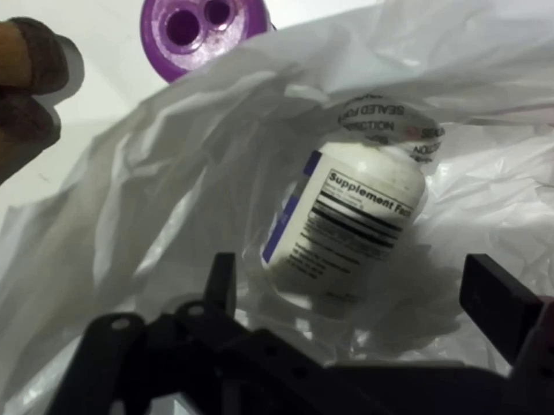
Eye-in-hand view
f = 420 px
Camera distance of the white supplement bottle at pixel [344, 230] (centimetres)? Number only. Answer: 15.1
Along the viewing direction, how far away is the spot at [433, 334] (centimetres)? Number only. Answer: 19.2
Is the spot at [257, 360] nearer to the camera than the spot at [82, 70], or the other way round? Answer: spot at [257, 360]
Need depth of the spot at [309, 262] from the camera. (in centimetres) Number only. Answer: 15.4
